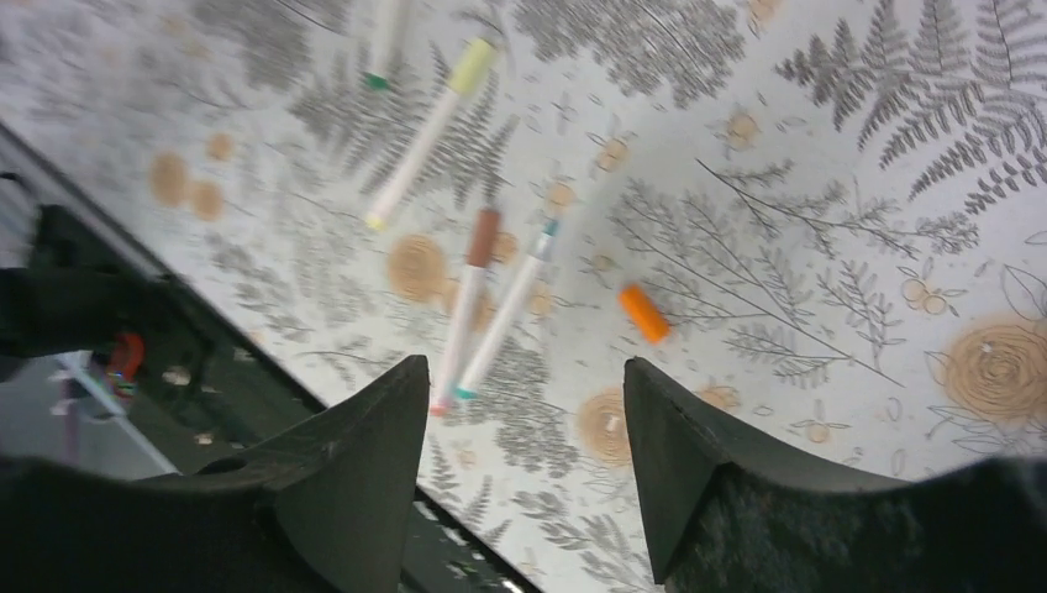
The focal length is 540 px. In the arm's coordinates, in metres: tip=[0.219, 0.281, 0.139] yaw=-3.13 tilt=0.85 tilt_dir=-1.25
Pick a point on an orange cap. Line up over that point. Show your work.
Orange cap: pixel (637, 305)
Going straight down, the gripper lands at: (618, 314)
Gap right in the picture ≈ 0.011 m
Gap up in the picture ≈ 0.005 m
Picture right, in the arm's axes = (cos(yaw), sin(yaw)) = (cos(-3.13), sin(-3.13)) = (-1.000, -0.012)
Picture up, in the arm's axes = (-sin(yaw), cos(yaw)) = (0.012, -1.000)
Move = gap right × picture right + gap up × picture up = 0.011 × (-1.000, -0.012) + 0.005 × (0.012, -1.000) = (-0.011, -0.005) m
Goal = tip + move = (0.219, 0.281) + (-0.011, -0.005) = (0.208, 0.276) m
Distance to move = √((-0.011)² + (-0.005)²) = 0.012 m
Lined up already (within 0.02 m)? 0.012 < 0.02, so yes
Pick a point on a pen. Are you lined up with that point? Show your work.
Pen: pixel (467, 74)
Going straight down, the gripper lands at: (618, 314)
Gap right in the picture ≈ -0.083 m
Gap up in the picture ≈ 0.129 m
Picture right, in the arm's axes = (cos(yaw), sin(yaw)) = (cos(-3.13), sin(-3.13)) = (-1.000, -0.012)
Picture up, in the arm's axes = (-sin(yaw), cos(yaw)) = (0.012, -1.000)
Move = gap right × picture right + gap up × picture up = -0.083 × (-1.000, -0.012) + 0.129 × (0.012, -1.000) = (0.085, -0.128) m
Goal = tip + move = (0.219, 0.281) + (0.085, -0.128) = (0.304, 0.153) m
Distance to move = √(0.085² + (-0.128)²) = 0.154 m
Lined up (within 0.02 m)? 0.154 ≥ 0.02, so no
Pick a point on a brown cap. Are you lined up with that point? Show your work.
Brown cap: pixel (485, 231)
Going straight down, the gripper lands at: (618, 314)
Gap right in the picture ≈ -0.072 m
Gap up in the picture ≈ 0.044 m
Picture right, in the arm's axes = (cos(yaw), sin(yaw)) = (cos(-3.13), sin(-3.13)) = (-1.000, -0.012)
Picture up, in the arm's axes = (-sin(yaw), cos(yaw)) = (0.012, -1.000)
Move = gap right × picture right + gap up × picture up = -0.072 × (-1.000, -0.012) + 0.044 × (0.012, -1.000) = (0.073, -0.043) m
Goal = tip + move = (0.219, 0.281) + (0.073, -0.043) = (0.292, 0.238) m
Distance to move = √(0.073² + (-0.043)²) = 0.085 m
Lined up (within 0.02 m)? 0.085 ≥ 0.02, so no
